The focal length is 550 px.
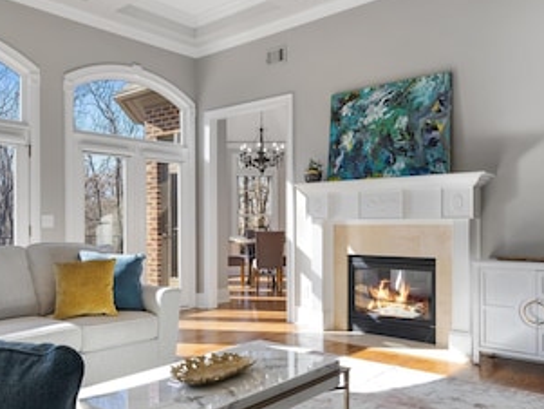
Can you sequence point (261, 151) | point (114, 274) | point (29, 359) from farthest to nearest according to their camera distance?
point (261, 151)
point (114, 274)
point (29, 359)

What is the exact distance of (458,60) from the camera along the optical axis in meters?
4.73

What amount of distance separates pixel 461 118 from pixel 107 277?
10.3 feet

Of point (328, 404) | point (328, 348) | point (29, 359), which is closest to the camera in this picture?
point (29, 359)

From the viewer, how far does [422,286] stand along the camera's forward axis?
4.82m

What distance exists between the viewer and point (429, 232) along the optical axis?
15.8ft

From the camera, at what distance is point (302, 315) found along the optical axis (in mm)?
5599

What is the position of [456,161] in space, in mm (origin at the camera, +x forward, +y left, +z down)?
(4719, -1531, -352)

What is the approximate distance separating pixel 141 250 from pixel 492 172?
147 inches

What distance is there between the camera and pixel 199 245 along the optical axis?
21.9 ft

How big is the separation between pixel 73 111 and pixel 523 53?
13.3ft

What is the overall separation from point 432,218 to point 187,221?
306 cm

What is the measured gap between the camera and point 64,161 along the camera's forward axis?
5.27 metres

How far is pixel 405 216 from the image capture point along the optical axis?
474 cm

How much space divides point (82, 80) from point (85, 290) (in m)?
2.71

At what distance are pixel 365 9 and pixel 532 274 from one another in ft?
9.34

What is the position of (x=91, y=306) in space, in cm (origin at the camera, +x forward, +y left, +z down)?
(356, 121, 68)

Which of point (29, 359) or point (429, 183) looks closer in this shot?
point (29, 359)

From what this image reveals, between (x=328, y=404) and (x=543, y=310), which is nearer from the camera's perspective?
(x=328, y=404)

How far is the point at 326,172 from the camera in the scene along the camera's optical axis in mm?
5453

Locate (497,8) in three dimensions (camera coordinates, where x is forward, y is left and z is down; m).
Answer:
(4.54, -1.79, -1.56)

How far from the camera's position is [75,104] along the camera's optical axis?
549cm

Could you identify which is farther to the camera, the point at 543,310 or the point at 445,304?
the point at 445,304
